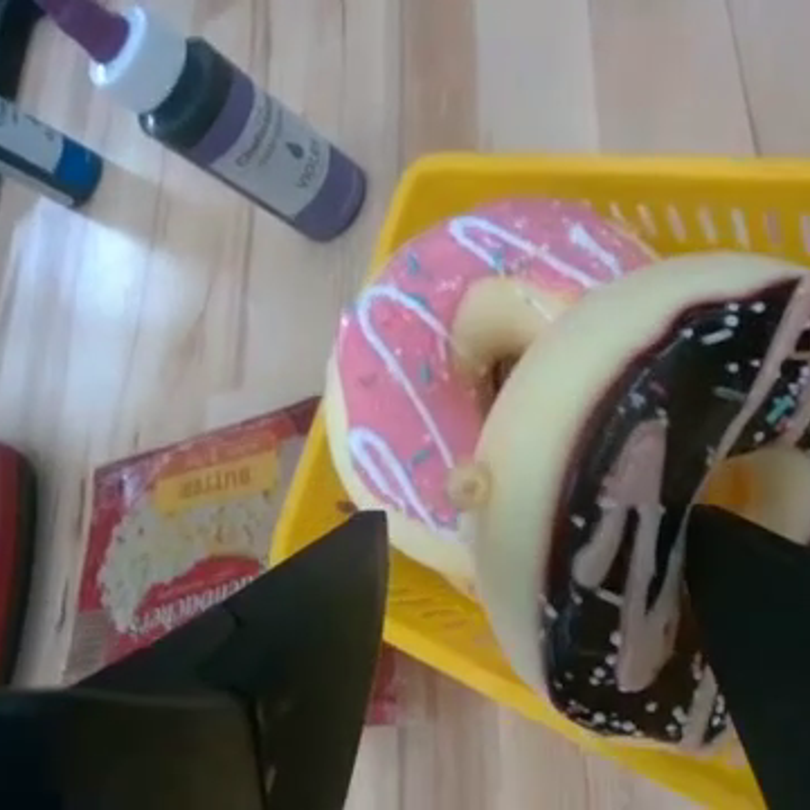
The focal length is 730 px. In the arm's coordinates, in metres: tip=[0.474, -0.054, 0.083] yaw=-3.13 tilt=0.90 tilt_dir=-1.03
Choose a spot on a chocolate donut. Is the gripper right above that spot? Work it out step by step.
Chocolate donut: pixel (646, 428)
Going straight down, the gripper lands at: (547, 539)
Error right in the image ≈ 0.020 m
Error up in the image ≈ 0.011 m
Image right, in the arm's axes = (cos(yaw), sin(yaw)) = (cos(-3.13), sin(-3.13)) = (-1.000, -0.012)
Image up, in the arm's axes = (-sin(yaw), cos(yaw)) = (0.012, -1.000)
Move = error right · image right + error up · image up = 0.020 · (-1.000, -0.012) + 0.011 · (0.012, -1.000) = (-0.020, -0.011) m
Target = tip + move = (0.474, -0.054) + (-0.020, -0.011) = (0.454, -0.065) m
Distance to move = √((-0.020)² + (-0.011)²) = 0.023 m
Lined up (within 0.02 m)? 0.023 ≥ 0.02, so no
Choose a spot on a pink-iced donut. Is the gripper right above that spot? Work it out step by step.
Pink-iced donut: pixel (428, 385)
Going straight down, the gripper lands at: (547, 539)
Error right in the image ≈ -0.033 m
Error up in the image ≈ 0.038 m
Image right, in the arm's axes = (cos(yaw), sin(yaw)) = (cos(-3.13), sin(-3.13)) = (-1.000, -0.012)
Image up, in the arm's axes = (-sin(yaw), cos(yaw)) = (0.012, -1.000)
Move = error right · image right + error up · image up = -0.033 · (-1.000, -0.012) + 0.038 · (0.012, -1.000) = (0.033, -0.038) m
Target = tip + move = (0.474, -0.054) + (0.033, -0.038) = (0.507, -0.092) m
Distance to move = √(0.033² + (-0.038)²) = 0.050 m
Lined up (within 0.02 m)? 0.050 ≥ 0.02, so no
